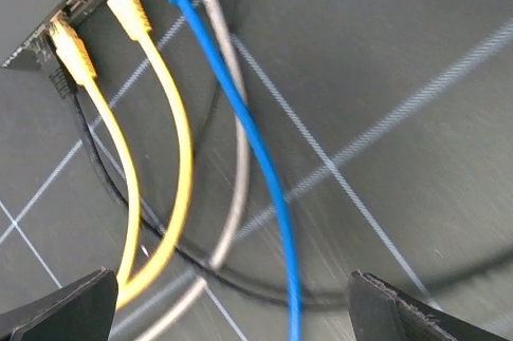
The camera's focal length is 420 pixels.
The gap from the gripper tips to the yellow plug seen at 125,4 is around 15.6 centimeters.
